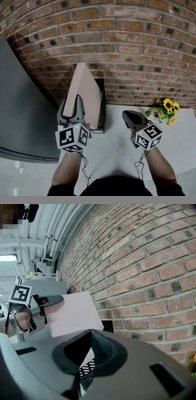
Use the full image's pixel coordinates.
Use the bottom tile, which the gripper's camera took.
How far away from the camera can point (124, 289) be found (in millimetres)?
285

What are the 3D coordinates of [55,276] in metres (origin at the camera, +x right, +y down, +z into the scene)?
(-0.872, -0.532, 1.060)

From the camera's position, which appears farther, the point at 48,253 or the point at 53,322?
the point at 48,253

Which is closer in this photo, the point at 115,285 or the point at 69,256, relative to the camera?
the point at 115,285

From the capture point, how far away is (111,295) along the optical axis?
337 millimetres

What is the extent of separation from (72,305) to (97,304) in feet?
0.67

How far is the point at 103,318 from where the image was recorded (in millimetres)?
387

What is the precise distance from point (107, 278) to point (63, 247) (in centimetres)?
177.2

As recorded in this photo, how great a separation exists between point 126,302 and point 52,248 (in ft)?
5.43

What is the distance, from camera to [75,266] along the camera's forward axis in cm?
61.5

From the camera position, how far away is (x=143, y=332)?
0.23 meters

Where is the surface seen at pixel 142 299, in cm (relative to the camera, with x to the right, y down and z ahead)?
(18.4, -0.9, 23.2)

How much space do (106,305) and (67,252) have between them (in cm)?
119.3

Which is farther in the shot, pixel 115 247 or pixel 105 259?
pixel 105 259

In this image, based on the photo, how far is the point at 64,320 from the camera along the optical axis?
0.21 meters

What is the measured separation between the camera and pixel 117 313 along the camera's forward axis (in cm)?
32.2

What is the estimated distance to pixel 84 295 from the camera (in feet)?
1.00
